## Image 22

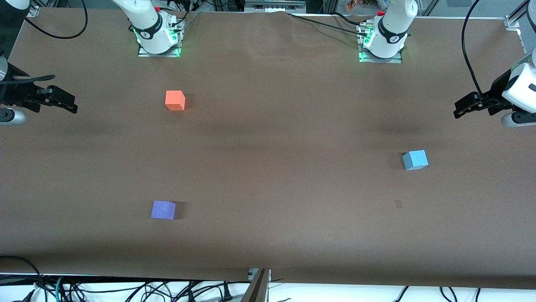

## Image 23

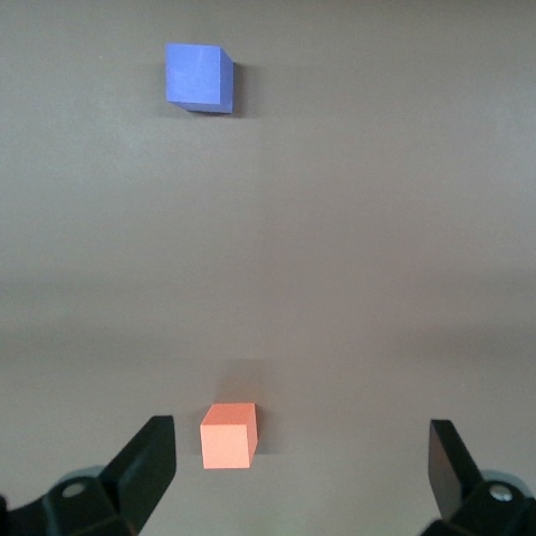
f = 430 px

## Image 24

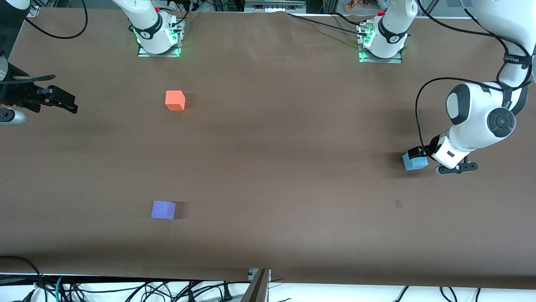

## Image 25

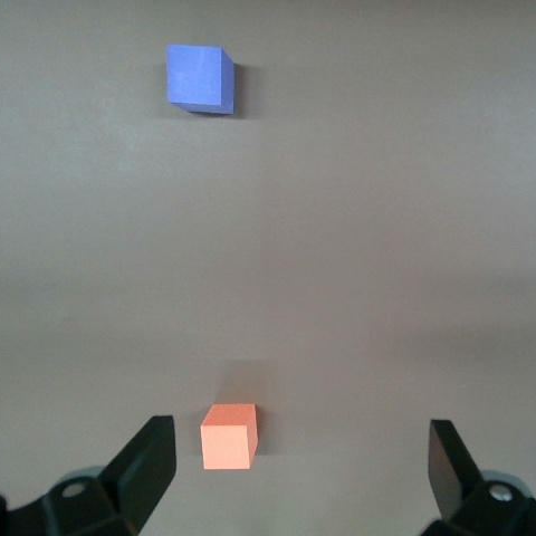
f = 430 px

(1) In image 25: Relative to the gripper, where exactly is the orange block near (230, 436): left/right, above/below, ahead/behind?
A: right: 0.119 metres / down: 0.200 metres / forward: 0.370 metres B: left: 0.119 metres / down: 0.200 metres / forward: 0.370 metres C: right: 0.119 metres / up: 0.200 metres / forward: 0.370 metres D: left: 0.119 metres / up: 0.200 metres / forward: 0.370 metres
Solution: B
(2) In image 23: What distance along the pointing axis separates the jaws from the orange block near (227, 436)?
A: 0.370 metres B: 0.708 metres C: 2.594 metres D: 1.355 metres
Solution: A
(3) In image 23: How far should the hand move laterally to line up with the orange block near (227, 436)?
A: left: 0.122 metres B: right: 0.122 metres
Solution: A
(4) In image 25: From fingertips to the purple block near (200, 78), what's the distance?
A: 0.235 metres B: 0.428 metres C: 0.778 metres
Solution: B
